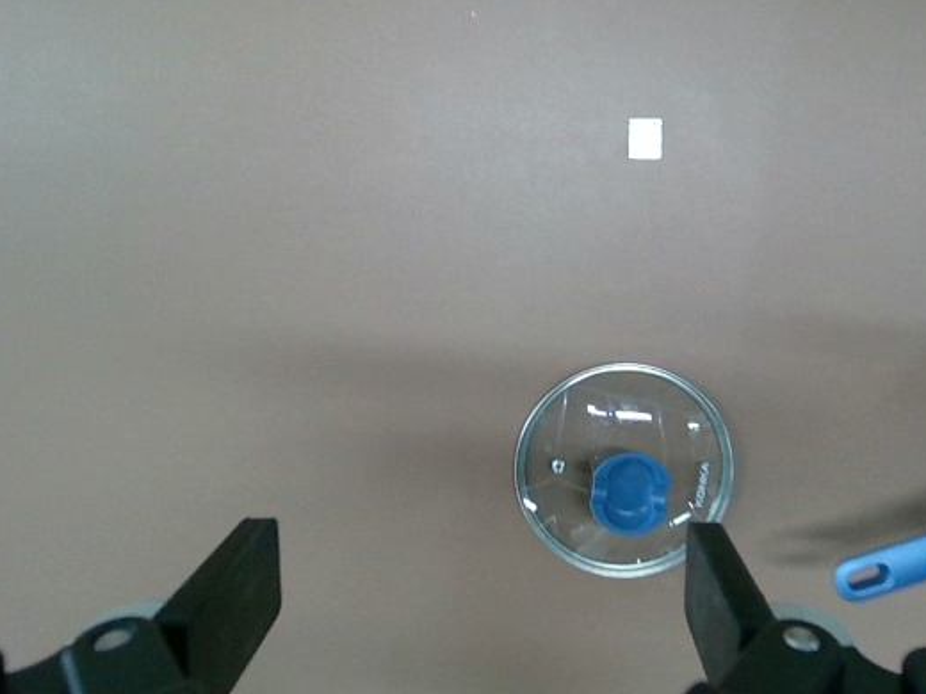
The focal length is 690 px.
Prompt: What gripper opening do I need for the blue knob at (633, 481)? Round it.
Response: Approx. 5 cm.

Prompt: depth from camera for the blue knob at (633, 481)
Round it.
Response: Approx. 49 cm.

